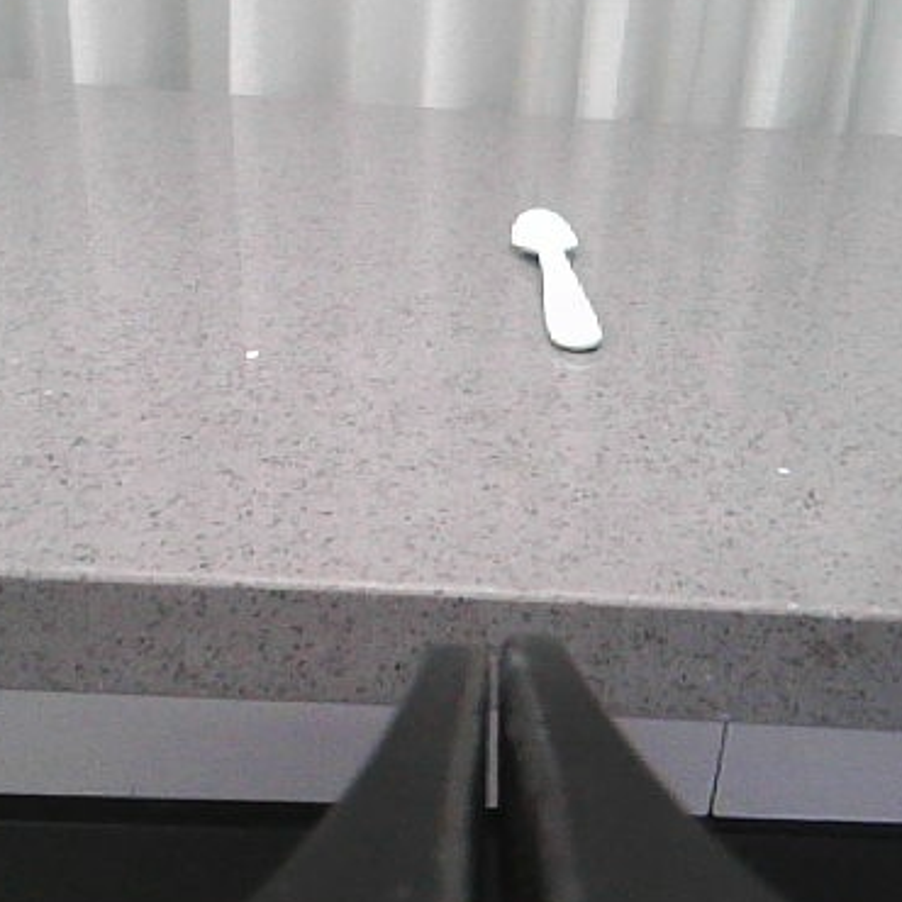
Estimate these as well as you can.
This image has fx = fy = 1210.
### What is the Euclidean distance from the gripper fingertips to the spoon at pixel <561, 271>?
1: 446 millimetres
2: 741 millimetres
1

